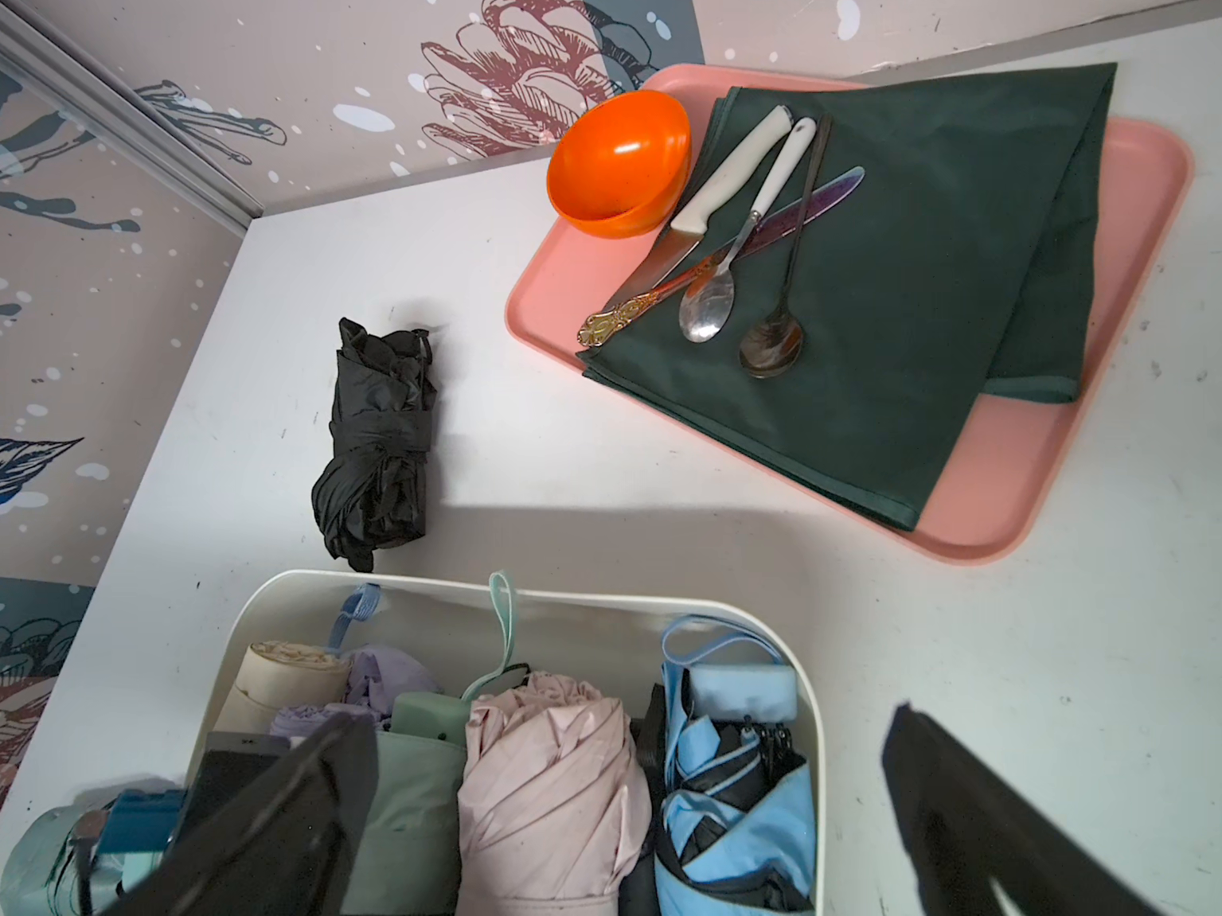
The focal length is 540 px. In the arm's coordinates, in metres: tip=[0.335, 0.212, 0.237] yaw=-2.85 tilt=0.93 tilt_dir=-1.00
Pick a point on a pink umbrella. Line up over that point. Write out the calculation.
Pink umbrella: pixel (551, 778)
Where the gripper would land: (764, 709)
Error right in the picture ≈ -0.079 m
Error up in the picture ≈ -0.023 m
Picture right, in the arm's axes = (cos(yaw), sin(yaw)) = (cos(-2.85), sin(-2.85)) = (-0.958, -0.287)
Picture up, in the arm's axes = (-sin(yaw), cos(yaw)) = (0.287, -0.958)
Move = error right × picture right + error up × picture up = -0.079 × (-0.958, -0.287) + (-0.023) × (0.287, -0.958) = (0.069, 0.045) m
Goal = tip + move = (0.335, 0.212) + (0.069, 0.045) = (0.404, 0.257) m
Distance to move = √(0.069² + 0.045²) = 0.082 m
Lined up before moving (within 0.02 m)? 0.082 ≥ 0.02, so no
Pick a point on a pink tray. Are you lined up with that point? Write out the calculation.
Pink tray: pixel (1017, 500)
Where the gripper would land: (764, 709)
Error right in the picture ≈ 0.133 m
Error up in the picture ≈ 0.093 m
Picture right, in the arm's axes = (cos(yaw), sin(yaw)) = (cos(-2.85), sin(-2.85)) = (-0.958, -0.287)
Picture up, in the arm's axes = (-sin(yaw), cos(yaw)) = (0.287, -0.958)
Move = error right × picture right + error up × picture up = 0.133 × (-0.958, -0.287) + 0.093 × (0.287, -0.958) = (-0.101, -0.127) m
Goal = tip + move = (0.335, 0.212) + (-0.101, -0.127) = (0.234, 0.085) m
Distance to move = √((-0.101)² + (-0.127)²) = 0.162 m
Lined up (within 0.02 m)? 0.162 ≥ 0.02, so no
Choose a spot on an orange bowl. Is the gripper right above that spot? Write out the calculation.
Orange bowl: pixel (622, 165)
Where the gripper would land: (764, 709)
Error right in the picture ≈ -0.072 m
Error up in the picture ≈ 0.357 m
Picture right, in the arm's axes = (cos(yaw), sin(yaw)) = (cos(-2.85), sin(-2.85)) = (-0.958, -0.287)
Picture up, in the arm's axes = (-sin(yaw), cos(yaw)) = (0.287, -0.958)
Move = error right × picture right + error up × picture up = -0.072 × (-0.958, -0.287) + 0.357 × (0.287, -0.958) = (0.171, -0.321) m
Goal = tip + move = (0.335, 0.212) + (0.171, -0.321) = (0.506, -0.109) m
Distance to move = √(0.171² + (-0.321)²) = 0.364 m
Lined up (within 0.02 m)? 0.364 ≥ 0.02, so no
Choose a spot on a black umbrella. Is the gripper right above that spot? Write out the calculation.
Black umbrella: pixel (372, 440)
Where the gripper would land: (764, 709)
Error right in the picture ≈ -0.270 m
Error up in the picture ≈ 0.165 m
Picture right, in the arm's axes = (cos(yaw), sin(yaw)) = (cos(-2.85), sin(-2.85)) = (-0.958, -0.287)
Picture up, in the arm's axes = (-sin(yaw), cos(yaw)) = (0.287, -0.958)
Move = error right × picture right + error up × picture up = -0.270 × (-0.958, -0.287) + 0.165 × (0.287, -0.958) = (0.306, -0.081) m
Goal = tip + move = (0.335, 0.212) + (0.306, -0.081) = (0.641, 0.131) m
Distance to move = √(0.306² + (-0.081)²) = 0.317 m
Lined up (within 0.02 m)? 0.317 ≥ 0.02, so no
